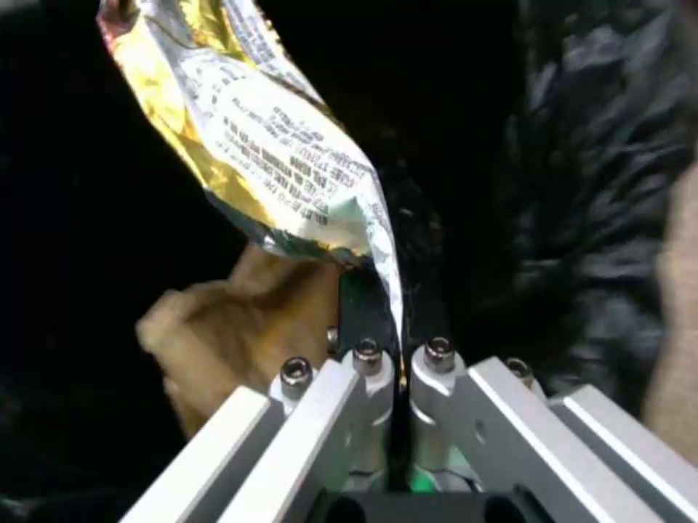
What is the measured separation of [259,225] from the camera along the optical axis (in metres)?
0.119

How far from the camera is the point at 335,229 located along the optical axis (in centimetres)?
12.1

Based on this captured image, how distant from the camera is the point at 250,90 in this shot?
12.9cm

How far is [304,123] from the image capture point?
0.401 ft
